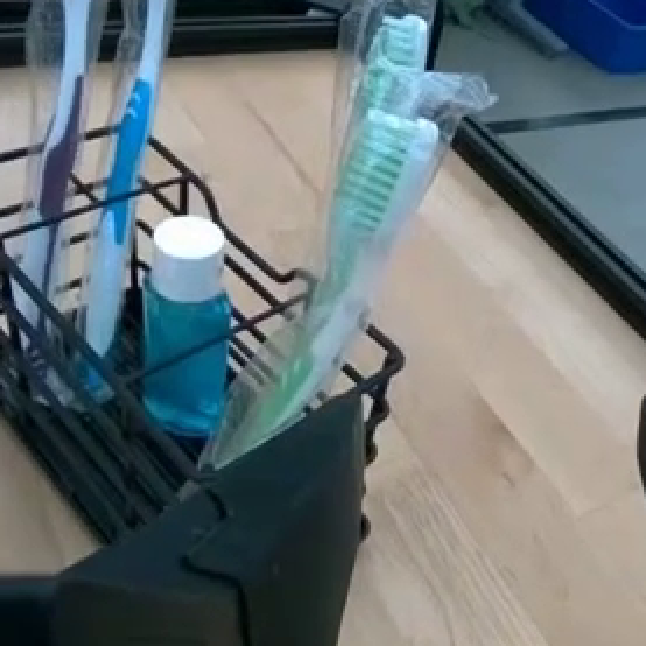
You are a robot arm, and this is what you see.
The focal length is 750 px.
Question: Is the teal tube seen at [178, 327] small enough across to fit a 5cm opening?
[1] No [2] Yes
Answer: 2

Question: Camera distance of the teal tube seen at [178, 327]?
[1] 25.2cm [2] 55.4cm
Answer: 1

